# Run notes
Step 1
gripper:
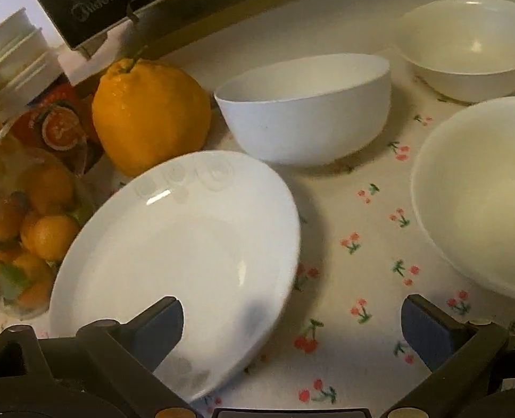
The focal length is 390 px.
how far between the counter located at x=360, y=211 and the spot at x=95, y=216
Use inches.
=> Close to 7.3 inches.
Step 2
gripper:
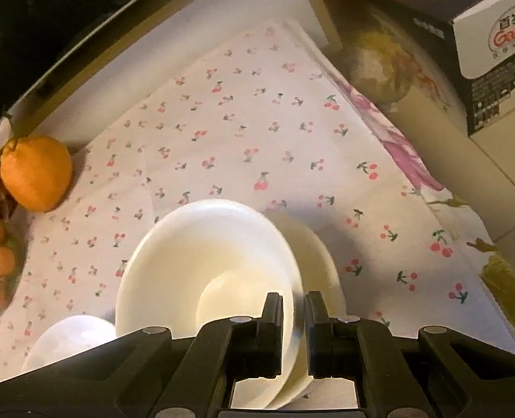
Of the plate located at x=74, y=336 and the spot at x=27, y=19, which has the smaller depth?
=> That would be the plate located at x=74, y=336.
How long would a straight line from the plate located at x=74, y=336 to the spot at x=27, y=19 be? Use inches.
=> About 12.9 inches apart.
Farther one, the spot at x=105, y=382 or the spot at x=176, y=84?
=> That would be the spot at x=176, y=84.
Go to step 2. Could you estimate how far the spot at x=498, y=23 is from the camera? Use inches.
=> About 16.8 inches from the camera.
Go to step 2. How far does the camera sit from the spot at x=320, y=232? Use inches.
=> 10.6 inches from the camera.
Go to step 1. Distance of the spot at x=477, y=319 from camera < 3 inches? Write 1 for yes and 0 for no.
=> 0
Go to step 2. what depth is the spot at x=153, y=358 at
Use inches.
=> The spot at x=153, y=358 sits about 3.1 inches away.
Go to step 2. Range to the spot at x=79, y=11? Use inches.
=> It's roughly 14.3 inches from the lens.
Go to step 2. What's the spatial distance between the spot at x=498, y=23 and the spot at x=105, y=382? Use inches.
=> Around 22.8 inches.
